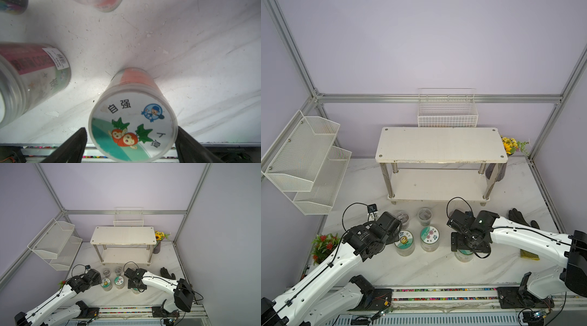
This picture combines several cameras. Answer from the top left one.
Give the two-axis move, ignoring depth, that centers the gripper on the carrot-lidded seed container at [131, 109].
(A) right by 0.00 meters, down by 0.03 meters
(B) right by 0.00 meters, up by 0.03 meters
B
From the camera, how far is the carrot-lidded seed container at [131, 109]?
(A) 0.15 meters
(B) 0.05 meters
(C) 0.11 meters
(D) 0.08 meters
D
